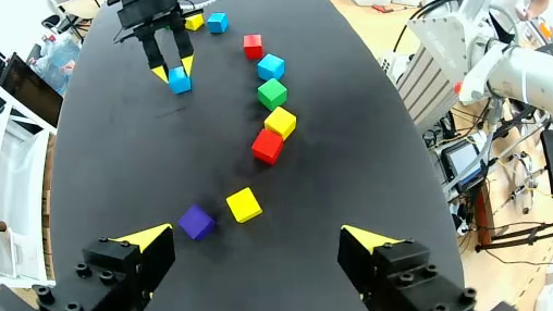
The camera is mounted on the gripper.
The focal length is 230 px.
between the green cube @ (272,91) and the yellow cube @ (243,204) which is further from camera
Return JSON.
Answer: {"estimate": "green cube"}
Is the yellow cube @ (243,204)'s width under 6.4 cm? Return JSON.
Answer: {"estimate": true}
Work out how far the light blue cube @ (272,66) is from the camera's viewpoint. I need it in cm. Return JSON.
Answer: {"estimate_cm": 33}
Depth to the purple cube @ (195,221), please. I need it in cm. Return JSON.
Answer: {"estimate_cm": 25}
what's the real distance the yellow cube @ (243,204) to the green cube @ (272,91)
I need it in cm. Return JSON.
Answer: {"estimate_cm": 16}
